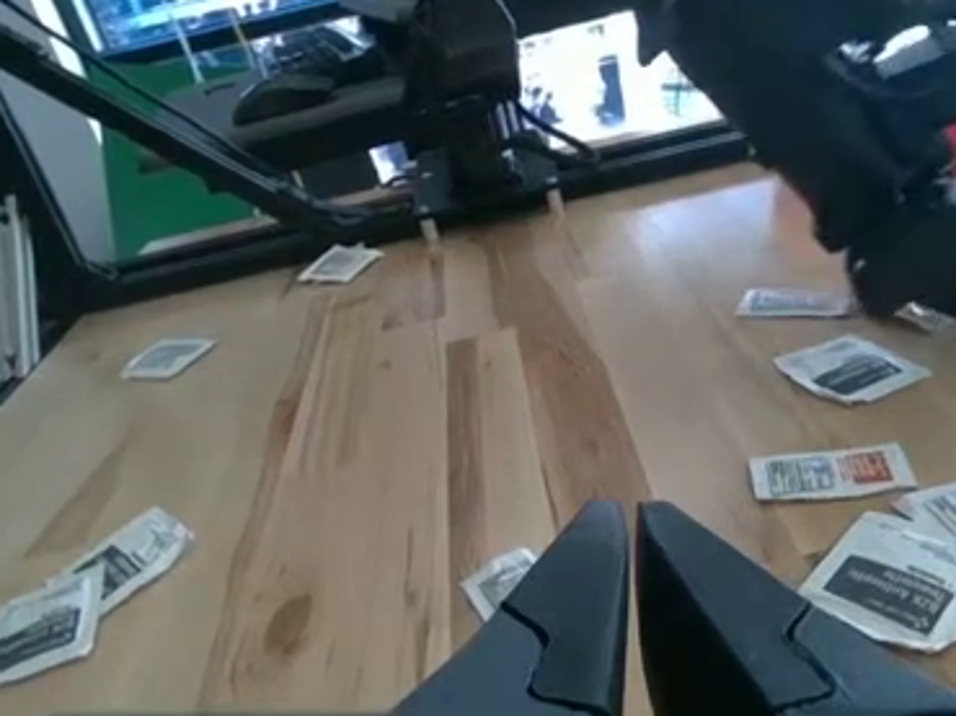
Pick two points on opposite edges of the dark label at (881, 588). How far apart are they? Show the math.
Physical span ≈ 3.4 cm
Opposite edges: (840, 570), (939, 614)
Span in pixels = √((939 - 840)² + (614 - 570)²) = 108 px
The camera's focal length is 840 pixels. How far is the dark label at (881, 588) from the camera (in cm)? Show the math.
Depth = focal length × physical span / span in pixels = 840 × 3.4 / 108 = 26.4 cm
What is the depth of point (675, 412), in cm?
40.3
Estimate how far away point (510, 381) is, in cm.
46.1
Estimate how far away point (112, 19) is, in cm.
322.7
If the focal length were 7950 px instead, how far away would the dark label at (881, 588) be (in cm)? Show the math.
Depth = focal length × physical span / span in pixels = 7950 × 3.4 / 108 = 250.3 cm
